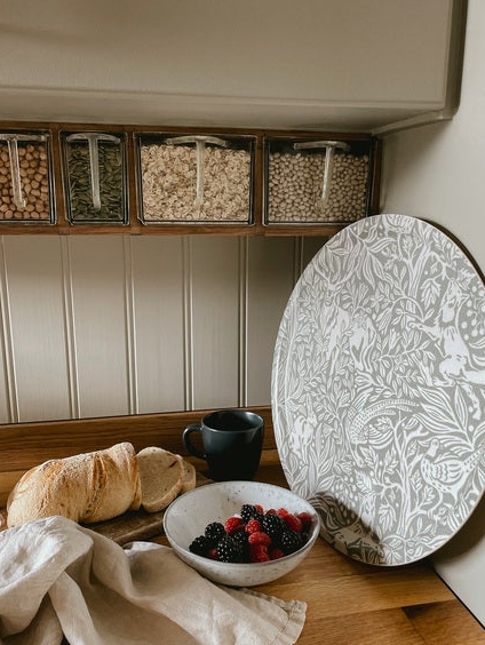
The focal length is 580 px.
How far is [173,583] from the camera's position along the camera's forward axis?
0.79m

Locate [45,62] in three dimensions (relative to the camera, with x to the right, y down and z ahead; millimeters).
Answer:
(-247, -325, 734)

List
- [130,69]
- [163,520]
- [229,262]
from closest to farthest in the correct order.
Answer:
[130,69] < [163,520] < [229,262]

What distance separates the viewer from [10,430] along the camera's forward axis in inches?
45.5

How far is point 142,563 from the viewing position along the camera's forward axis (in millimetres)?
842

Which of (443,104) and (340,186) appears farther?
(340,186)

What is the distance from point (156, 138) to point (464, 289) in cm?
54

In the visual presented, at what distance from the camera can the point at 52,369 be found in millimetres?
1191

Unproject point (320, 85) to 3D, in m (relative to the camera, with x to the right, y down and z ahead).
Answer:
(0.11, -0.33, 0.82)

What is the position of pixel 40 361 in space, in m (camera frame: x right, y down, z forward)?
(-0.41, 0.08, 1.18)

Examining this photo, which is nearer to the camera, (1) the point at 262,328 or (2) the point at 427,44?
(2) the point at 427,44

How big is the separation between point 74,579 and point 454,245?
69 centimetres

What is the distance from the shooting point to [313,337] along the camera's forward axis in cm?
105

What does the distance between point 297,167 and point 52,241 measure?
1.63 feet

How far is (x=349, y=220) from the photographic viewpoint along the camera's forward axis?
42.6 inches

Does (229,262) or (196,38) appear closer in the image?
(196,38)

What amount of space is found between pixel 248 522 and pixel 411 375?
0.32m

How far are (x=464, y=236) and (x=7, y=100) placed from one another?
65 centimetres

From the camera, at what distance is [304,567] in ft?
2.96

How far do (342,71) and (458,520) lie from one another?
2.05ft

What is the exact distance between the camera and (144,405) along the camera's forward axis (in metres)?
1.25

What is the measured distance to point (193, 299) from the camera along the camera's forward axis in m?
1.23

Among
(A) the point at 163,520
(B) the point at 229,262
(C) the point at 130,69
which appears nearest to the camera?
(C) the point at 130,69
